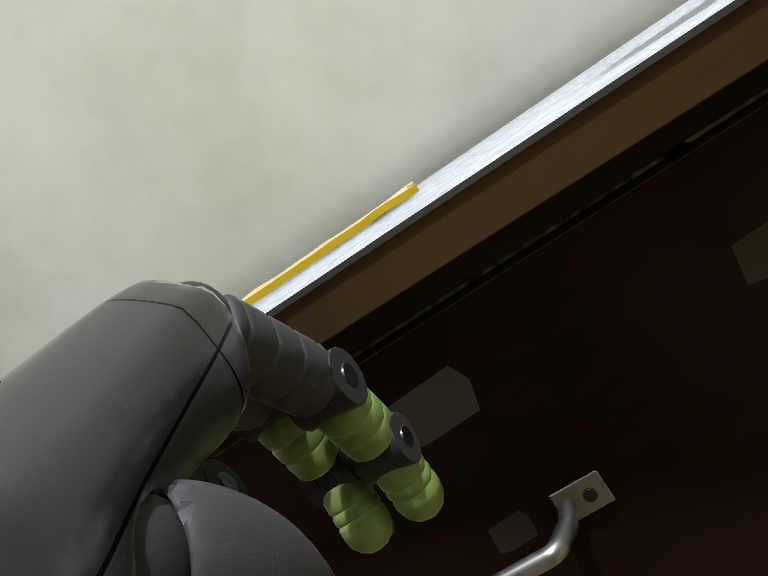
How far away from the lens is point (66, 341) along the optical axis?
0.370 ft

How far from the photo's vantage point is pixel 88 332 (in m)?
0.115

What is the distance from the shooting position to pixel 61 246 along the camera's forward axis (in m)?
0.817

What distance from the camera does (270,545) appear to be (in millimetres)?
100

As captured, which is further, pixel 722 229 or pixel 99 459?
pixel 722 229

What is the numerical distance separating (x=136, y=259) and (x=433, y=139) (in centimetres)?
35.5

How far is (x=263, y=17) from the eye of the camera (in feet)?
2.466

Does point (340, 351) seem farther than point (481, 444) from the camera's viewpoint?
No

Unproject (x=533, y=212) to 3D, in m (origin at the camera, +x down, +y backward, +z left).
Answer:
(-0.025, -0.238, -0.049)

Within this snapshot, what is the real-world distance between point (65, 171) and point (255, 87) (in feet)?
0.768

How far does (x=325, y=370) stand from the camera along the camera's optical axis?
0.167 meters

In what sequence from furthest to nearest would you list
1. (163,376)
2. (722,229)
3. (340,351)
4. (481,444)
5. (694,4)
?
(694,4)
(481,444)
(722,229)
(340,351)
(163,376)

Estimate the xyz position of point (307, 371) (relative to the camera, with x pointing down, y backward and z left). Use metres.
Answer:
(0.019, -0.161, 0.017)

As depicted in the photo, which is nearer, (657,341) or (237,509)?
(237,509)

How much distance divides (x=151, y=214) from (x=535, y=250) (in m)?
0.645

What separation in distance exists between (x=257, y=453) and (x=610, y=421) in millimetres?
123

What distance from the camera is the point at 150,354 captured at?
111 millimetres

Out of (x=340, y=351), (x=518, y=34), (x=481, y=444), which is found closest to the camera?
(x=340, y=351)

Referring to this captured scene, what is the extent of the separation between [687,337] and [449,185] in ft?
0.304

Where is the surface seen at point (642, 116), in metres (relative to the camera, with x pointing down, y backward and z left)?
(-0.047, -0.199, -0.071)

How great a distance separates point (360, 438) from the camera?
0.178 meters

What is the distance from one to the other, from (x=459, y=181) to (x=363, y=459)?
91 millimetres

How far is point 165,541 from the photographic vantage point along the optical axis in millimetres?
92
